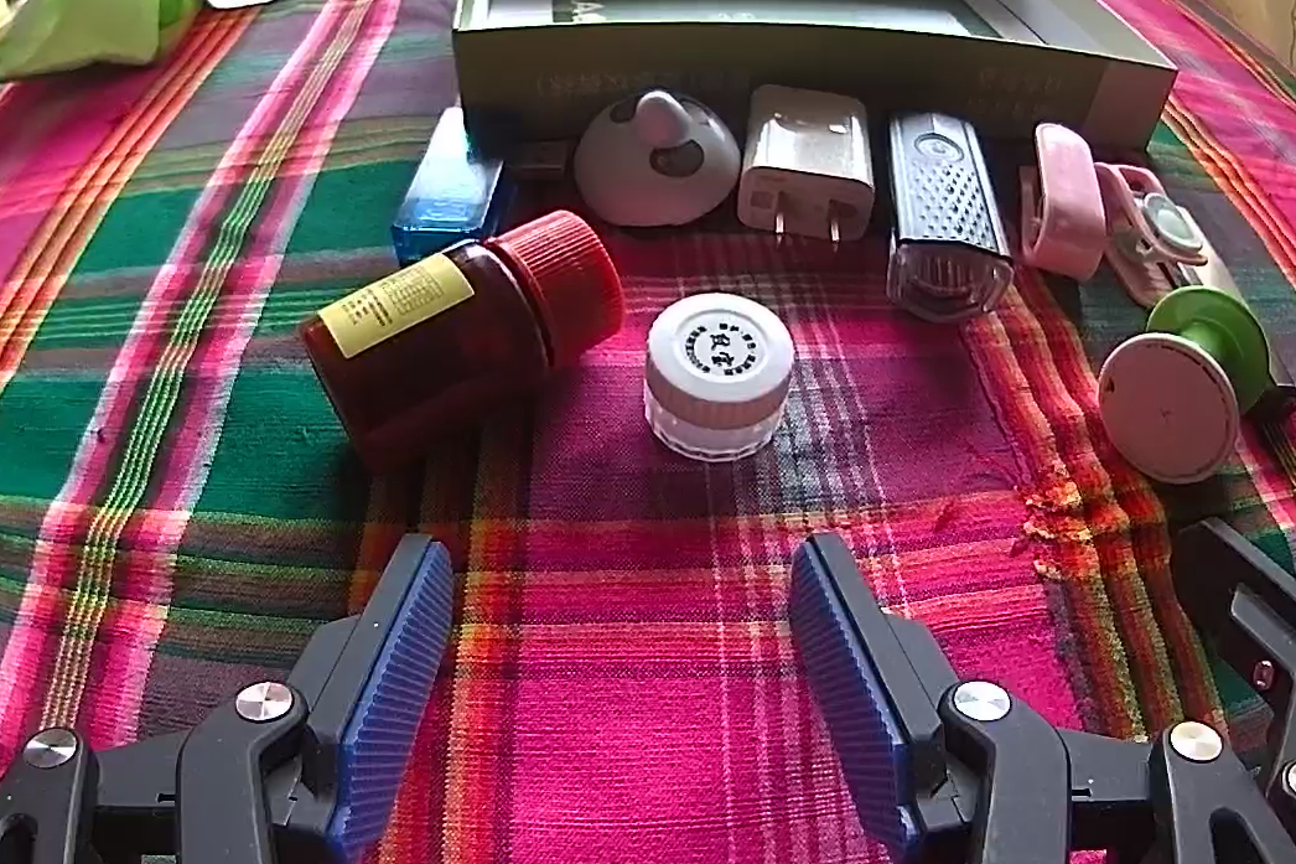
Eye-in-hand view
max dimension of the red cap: 26 millimetres
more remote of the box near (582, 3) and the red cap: the box
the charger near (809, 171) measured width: 31 millimetres
